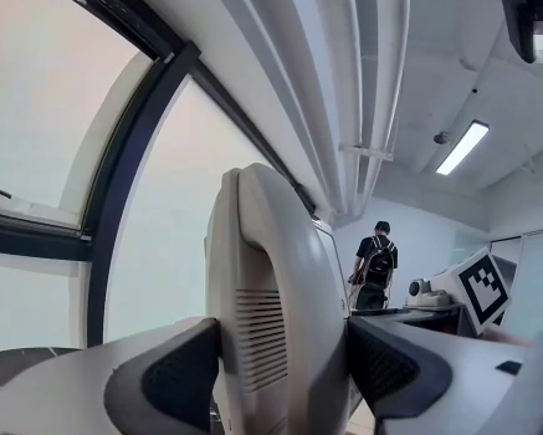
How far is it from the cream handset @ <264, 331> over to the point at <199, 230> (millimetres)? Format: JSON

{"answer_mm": 1076}

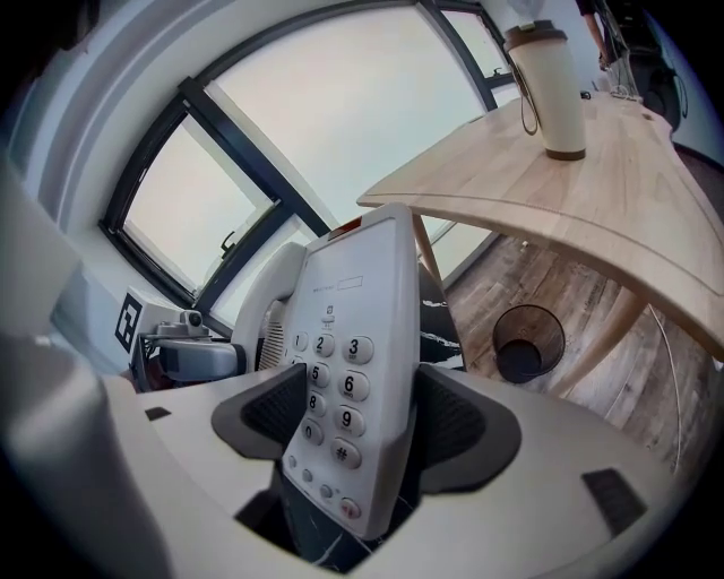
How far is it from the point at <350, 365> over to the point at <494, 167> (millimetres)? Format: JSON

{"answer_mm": 342}

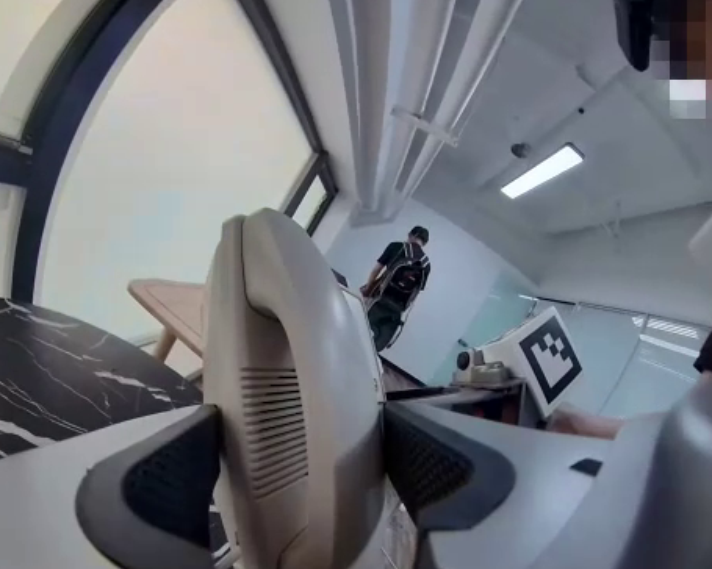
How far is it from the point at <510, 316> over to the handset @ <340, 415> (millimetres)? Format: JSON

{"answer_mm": 4111}

